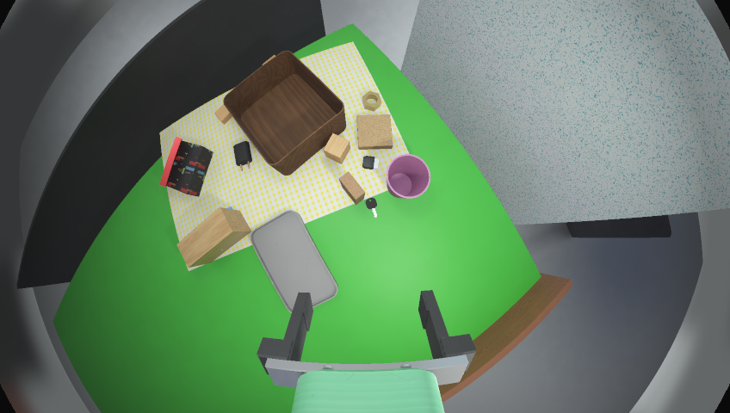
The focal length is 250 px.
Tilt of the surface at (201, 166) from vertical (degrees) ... 1 degree
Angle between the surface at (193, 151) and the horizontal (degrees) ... 0 degrees
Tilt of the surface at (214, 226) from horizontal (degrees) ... 0 degrees
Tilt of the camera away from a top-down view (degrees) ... 5 degrees
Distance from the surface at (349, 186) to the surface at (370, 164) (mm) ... 114 mm
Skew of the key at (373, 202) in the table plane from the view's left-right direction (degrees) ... 71 degrees
